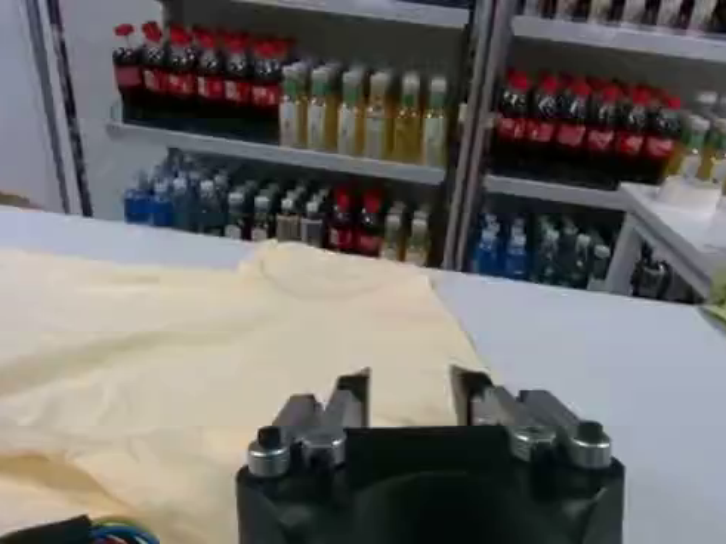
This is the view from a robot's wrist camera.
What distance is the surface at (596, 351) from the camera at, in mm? 405 millimeters.
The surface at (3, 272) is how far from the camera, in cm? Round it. 44 centimeters.
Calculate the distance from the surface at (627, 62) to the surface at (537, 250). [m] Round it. 0.59 meters.
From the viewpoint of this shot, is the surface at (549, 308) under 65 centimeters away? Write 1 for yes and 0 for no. 1
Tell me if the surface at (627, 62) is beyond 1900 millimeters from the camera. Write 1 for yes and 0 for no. 0
